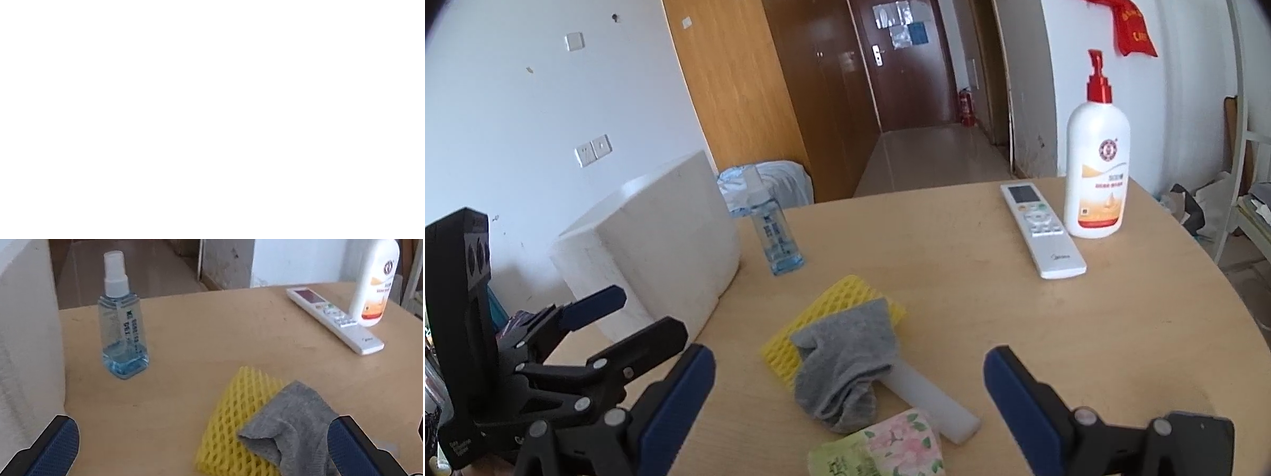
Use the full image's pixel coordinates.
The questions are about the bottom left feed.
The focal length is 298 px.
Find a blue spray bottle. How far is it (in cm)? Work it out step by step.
Pixel: (123, 325)
Opposite edges: (99, 318), (141, 312)
Apparent size = √((141 - 99)² + (318 - 312)²) = 42 px
Real size ≈ 4.2 cm
Distance from the camera = focal length · real size / apparent size = 298 · 4.2 / 42 = 29.8 cm
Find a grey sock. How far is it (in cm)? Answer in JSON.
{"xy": [292, 441], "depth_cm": 19.4}
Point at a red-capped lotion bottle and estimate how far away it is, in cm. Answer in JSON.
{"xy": [377, 276], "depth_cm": 36.9}
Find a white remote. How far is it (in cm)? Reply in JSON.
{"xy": [336, 319], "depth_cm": 39.0}
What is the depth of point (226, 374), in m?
0.316
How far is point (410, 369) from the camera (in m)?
0.326
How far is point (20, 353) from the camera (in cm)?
13.9
